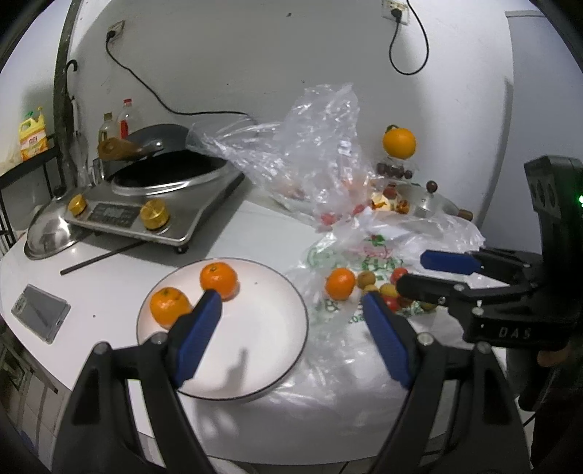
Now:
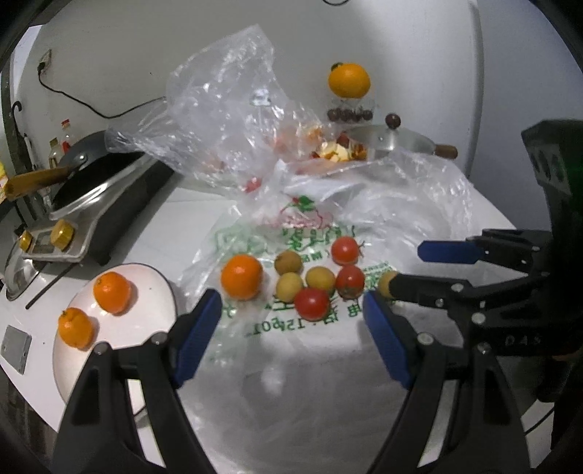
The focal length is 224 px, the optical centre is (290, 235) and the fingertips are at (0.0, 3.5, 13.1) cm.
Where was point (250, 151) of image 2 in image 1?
[332, 190]
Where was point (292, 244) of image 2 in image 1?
[363, 267]
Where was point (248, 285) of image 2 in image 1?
[348, 290]
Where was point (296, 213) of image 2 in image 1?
[370, 246]
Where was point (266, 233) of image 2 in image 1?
[348, 256]
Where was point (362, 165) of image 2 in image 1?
[417, 220]
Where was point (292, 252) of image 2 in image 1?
[371, 272]
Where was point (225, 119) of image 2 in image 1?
[317, 159]
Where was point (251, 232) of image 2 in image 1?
[339, 254]
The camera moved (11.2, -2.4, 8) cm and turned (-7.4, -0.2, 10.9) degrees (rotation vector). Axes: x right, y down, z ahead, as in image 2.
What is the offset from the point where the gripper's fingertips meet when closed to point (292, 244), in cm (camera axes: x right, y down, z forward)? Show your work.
Match in image 1: (363, 267)
Lens distortion: too large to triangulate
Depth by eye ≈ 24.6 cm
Right of the camera = (x - centre x) × depth / focal length = (292 - 290) × 24.6 / 224 = 0.2 cm
Down from the camera = (y - centre y) × depth / focal length = (244 - 235) × 24.6 / 224 = 1.0 cm
Offset = (right, down, depth) - fingertips = (0.2, 1.0, 24.6) - (0.0, 3.5, 13.1) = (0.2, -2.5, 11.5) cm
Between the fingers? no
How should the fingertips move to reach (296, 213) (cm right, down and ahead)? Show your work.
Match in image 1: (370, 246)
Lens distortion: too large to triangulate
Depth by eye ≈ 23.6 cm
Right of the camera = (x - centre x) × depth / focal length = (296 - 290) × 23.6 / 224 = 0.6 cm
Down from the camera = (y - centre y) × depth / focal length = (213 - 235) × 23.6 / 224 = -2.3 cm
Offset = (right, down, depth) - fingertips = (0.6, -2.3, 23.6) - (0.0, 3.5, 13.1) = (0.6, -5.8, 10.5) cm
Between the fingers? no
